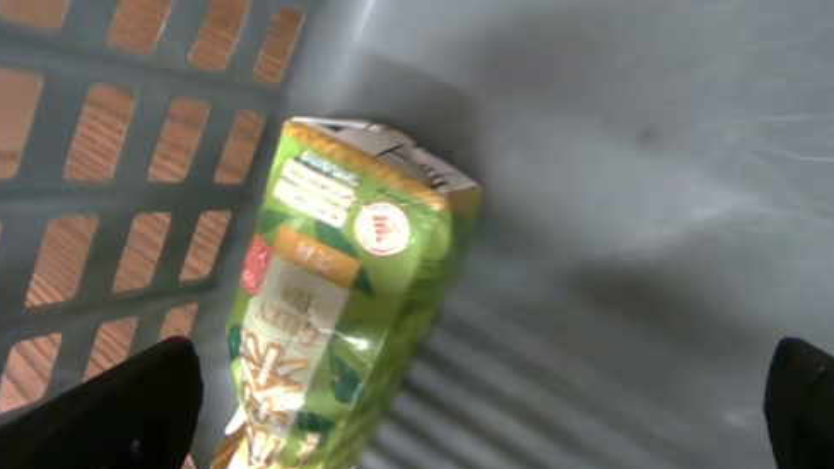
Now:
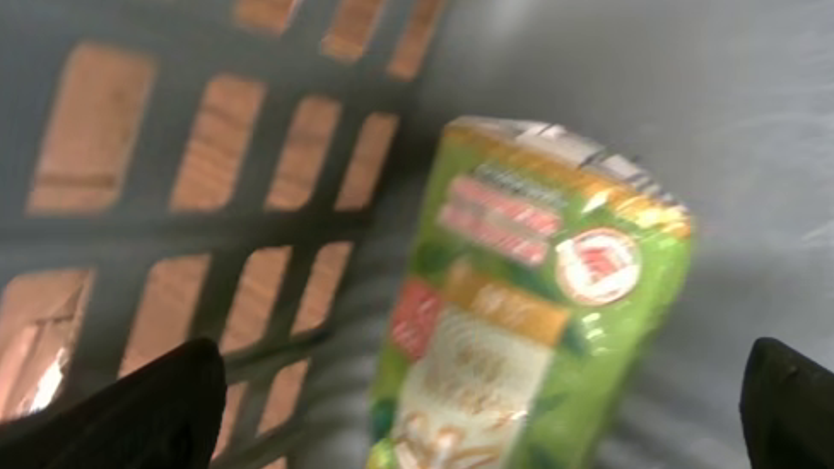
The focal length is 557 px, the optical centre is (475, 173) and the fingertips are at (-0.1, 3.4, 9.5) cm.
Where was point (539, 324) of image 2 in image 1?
[339, 270]
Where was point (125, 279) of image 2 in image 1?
[27, 233]
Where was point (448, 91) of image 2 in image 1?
[312, 90]
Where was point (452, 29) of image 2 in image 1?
[311, 42]
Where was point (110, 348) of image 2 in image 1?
[16, 284]
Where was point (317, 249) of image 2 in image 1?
[198, 214]
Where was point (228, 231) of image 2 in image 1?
[115, 199]
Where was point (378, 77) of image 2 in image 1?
[244, 82]
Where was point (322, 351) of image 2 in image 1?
[208, 298]
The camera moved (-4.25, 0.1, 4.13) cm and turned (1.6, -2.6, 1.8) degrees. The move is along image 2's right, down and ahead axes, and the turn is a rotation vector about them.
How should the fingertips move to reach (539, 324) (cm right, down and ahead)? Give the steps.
In image 1: (339, 270)
Lens distortion: small
Without the rotation = (339, 270) rotated by (-1.6, 2.6, -1.8) degrees = (368, 289)
Shift in x = 368 − 539 = -171 px
Pixels from centre = 368 − 475 = -107 px
Depth = (focal length × move right − pixels from centre × move ahead) / shift = (557 × (-4.25) − (-107) × 4.13) / (-171) = (-2367.25 − (-441.91)) / (-171) = -1925.34 / (-171) = 11.3 cm
Right of the camera = (x − centre x) × depth / focal length = (539 − 475) × 11.3 / 557 = 1.3 cm
Down from the camera = (y − centre y) × depth / focal length = (324 − 173) × 11.3 / 557 = 3.1 cm
Offset = (right, down, depth) − fingertips = (1.3, 3.1, 11.3) − (-0.1, 3.4, 9.5) = (1.4, -0.3, 1.8) cm
Between the fingers? no
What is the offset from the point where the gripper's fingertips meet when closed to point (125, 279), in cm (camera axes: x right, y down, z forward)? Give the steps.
In image 1: (27, 233)
Lens distortion: too large to triangulate
Depth by eye ≈ 9.3 cm
Right of the camera = (x − centre x) × depth / focal length = (125 − 475) × 9.3 / 557 = -5.8 cm
Down from the camera = (y − centre y) × depth / focal length = (279 − 173) × 9.3 / 557 = 1.8 cm
Offset = (right, down, depth) − fingertips = (-5.8, 1.8, 9.3) − (-0.1, 3.4, 9.5) = (-5.7, -1.6, -0.2) cm
Between the fingers? no
